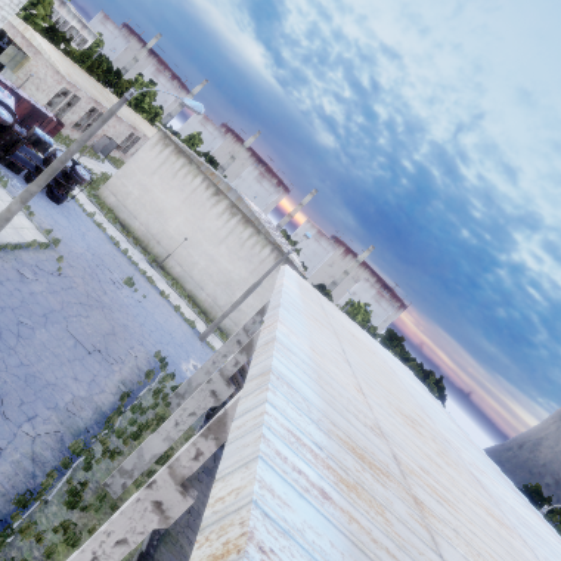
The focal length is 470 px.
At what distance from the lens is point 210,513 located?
2.51 meters

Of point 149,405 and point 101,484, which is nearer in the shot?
point 101,484

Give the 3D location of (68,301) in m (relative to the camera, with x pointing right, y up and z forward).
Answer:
(-9.71, -0.83, 21.43)

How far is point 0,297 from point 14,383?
13.5 feet

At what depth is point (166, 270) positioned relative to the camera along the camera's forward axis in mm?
36950

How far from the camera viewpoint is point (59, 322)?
770 inches

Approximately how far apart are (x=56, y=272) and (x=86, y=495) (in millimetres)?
11745

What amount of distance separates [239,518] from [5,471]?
12.8 meters

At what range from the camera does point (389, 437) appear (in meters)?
6.01

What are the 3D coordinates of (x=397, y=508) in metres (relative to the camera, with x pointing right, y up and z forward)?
(0.87, -1.68, 3.98)

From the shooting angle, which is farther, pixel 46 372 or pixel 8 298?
pixel 8 298

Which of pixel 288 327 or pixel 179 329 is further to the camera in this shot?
pixel 179 329

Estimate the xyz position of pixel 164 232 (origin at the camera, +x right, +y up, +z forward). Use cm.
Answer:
(-953, 414, 3789)

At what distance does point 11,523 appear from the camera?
38.3 ft

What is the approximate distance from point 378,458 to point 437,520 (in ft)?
2.12

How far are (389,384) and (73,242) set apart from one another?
2204cm

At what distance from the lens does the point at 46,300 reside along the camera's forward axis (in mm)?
19912

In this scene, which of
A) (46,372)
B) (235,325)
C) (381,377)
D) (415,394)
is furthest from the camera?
(235,325)

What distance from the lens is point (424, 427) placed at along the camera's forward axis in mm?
9192

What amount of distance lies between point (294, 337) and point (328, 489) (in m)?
3.78

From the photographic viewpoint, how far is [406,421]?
8.18 meters

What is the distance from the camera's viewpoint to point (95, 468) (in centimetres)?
1537

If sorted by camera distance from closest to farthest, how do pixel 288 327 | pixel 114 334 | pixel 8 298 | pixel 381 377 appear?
pixel 288 327
pixel 381 377
pixel 8 298
pixel 114 334
